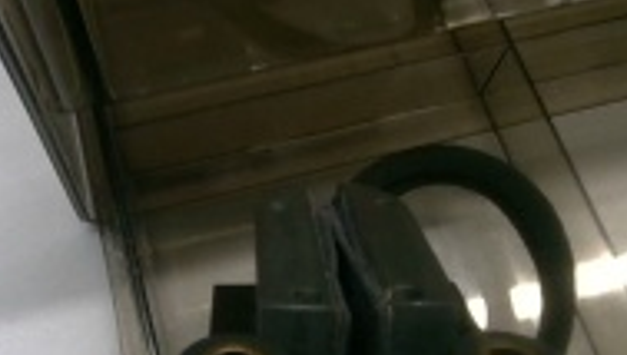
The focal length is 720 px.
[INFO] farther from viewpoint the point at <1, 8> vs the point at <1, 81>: the point at <1, 81>
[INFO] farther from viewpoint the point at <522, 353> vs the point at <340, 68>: the point at <340, 68>
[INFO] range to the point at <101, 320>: 0.124 meters
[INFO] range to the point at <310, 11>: 0.095 meters
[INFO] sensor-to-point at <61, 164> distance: 0.111 meters
